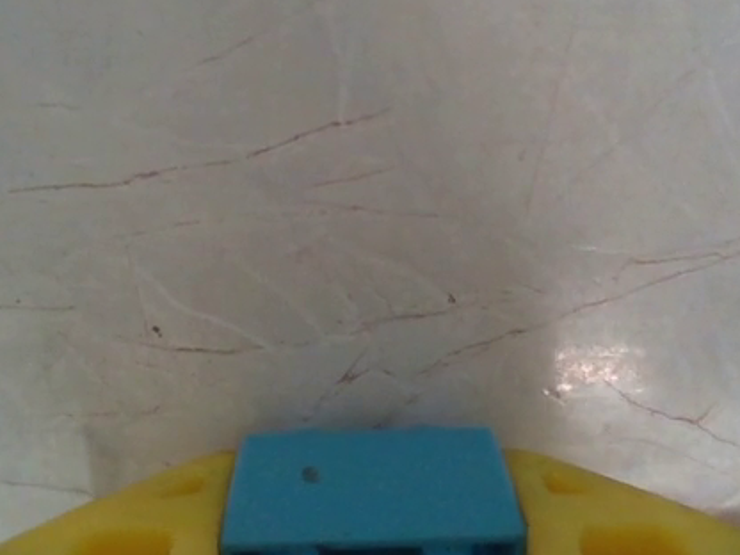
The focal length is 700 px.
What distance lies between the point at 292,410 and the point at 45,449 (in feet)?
0.107

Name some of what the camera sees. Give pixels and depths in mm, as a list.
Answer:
- blue studded brick (374, 513): 74 mm

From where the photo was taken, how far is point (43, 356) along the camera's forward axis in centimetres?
8.7

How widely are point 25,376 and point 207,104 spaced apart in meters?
0.042

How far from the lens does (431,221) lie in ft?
0.279

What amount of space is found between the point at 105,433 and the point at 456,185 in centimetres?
5.5

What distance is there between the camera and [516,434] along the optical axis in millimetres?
97

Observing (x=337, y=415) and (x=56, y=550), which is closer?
(x=56, y=550)

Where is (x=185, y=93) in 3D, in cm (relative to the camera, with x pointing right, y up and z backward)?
(-2.1, 2.1, -7.7)

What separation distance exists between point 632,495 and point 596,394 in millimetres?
20

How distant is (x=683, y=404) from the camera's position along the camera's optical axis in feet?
0.321

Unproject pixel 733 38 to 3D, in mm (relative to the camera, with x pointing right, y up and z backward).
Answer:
(43, 28, -80)

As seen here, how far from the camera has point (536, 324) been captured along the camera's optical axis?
91mm

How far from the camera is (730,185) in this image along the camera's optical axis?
87 millimetres

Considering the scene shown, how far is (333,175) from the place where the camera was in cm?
8.2

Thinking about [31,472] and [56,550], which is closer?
[56,550]

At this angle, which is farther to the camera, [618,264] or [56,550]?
[618,264]

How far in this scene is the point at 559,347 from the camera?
93 millimetres
